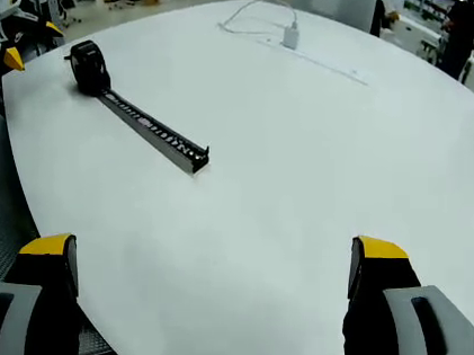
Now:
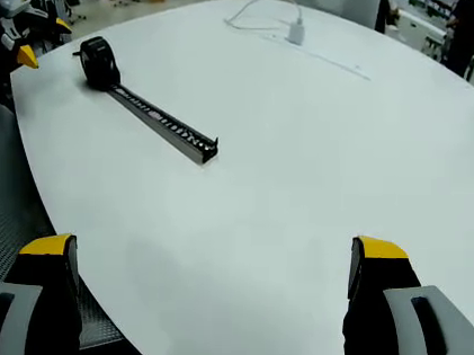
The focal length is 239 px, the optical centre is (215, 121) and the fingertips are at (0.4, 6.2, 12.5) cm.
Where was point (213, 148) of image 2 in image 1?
[204, 157]
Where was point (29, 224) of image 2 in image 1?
[16, 233]
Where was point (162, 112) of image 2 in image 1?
[152, 119]
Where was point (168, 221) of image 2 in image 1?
[157, 231]
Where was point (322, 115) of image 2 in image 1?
[317, 121]
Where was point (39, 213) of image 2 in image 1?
[27, 221]
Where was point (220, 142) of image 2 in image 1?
[211, 151]
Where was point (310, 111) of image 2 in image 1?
[305, 117]
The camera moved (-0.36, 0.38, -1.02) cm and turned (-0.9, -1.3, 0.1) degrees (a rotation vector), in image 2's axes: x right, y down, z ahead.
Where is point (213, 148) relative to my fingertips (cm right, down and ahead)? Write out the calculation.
Same point in image 1: (204, 157)
Lens distortion: small
Corrected for the turn = (204, 157) rotated by (0.9, 1.3, -0.1) degrees = (210, 153)
Shift in y = 153 - 148 = 5 px, too small to triangulate
Estimated depth ~ 26.1 cm
Right of the camera = (x - centre x) * depth / focal length = (213 - 215) * 26.1 / 239 = -0.2 cm
Down from the camera = (y - centre y) * depth / focal length = (148 - 121) * 26.1 / 239 = 2.9 cm
Offset = (right, down, depth) - fingertips = (-0.2, 2.9, 26.1) - (0.4, 6.2, 12.5) = (-0.6, -3.3, 13.6) cm
If I closed now, would that point be between the fingertips? no
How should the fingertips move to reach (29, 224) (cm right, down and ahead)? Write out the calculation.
Same point in image 1: (16, 233)
Lens distortion: too large to triangulate
Estimated depth ~ 19.5 cm
Right of the camera ~ -21.5 cm
Down from the camera ~ 12.0 cm
Offset = (right, down, depth) - fingertips = (-21.5, 12.0, 19.5) - (0.4, 6.2, 12.5) = (-21.9, 5.8, 7.0) cm
If I closed now, would that point be between the fingertips? no
